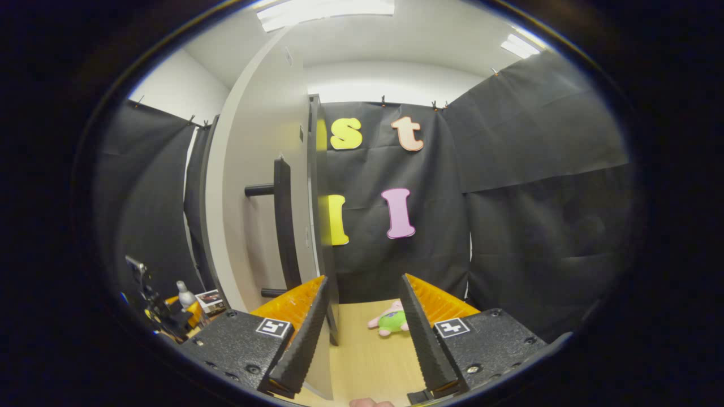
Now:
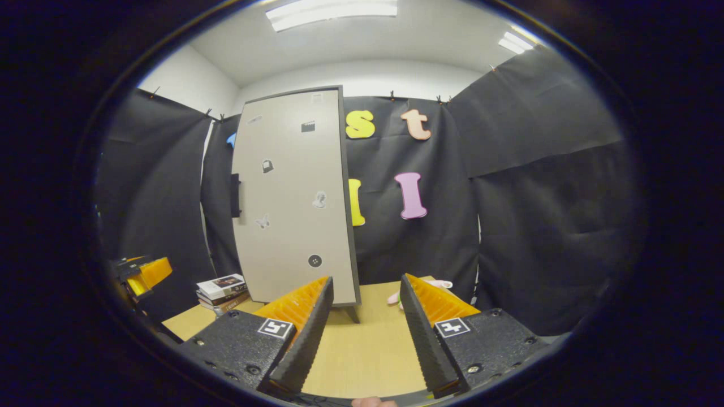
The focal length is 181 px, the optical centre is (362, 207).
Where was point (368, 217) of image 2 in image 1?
[352, 236]
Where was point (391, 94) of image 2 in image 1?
[382, 99]
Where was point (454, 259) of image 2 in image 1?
[443, 277]
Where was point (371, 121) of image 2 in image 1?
[358, 130]
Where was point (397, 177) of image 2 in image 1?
[384, 194]
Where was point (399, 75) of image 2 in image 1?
[392, 78]
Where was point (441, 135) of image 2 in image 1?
[434, 146]
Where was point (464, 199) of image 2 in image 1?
[456, 216]
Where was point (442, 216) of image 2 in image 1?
[431, 234]
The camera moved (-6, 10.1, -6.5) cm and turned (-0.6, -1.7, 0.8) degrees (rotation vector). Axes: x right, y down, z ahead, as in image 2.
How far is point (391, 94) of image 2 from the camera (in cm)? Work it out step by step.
Match in image 1: (382, 99)
Lens distortion: too large to triangulate
Depth by eye ≈ 112.7 cm
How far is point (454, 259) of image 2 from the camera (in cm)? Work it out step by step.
Match in image 1: (443, 277)
Lens distortion: too large to triangulate
Depth by eye ≈ 104.1 cm
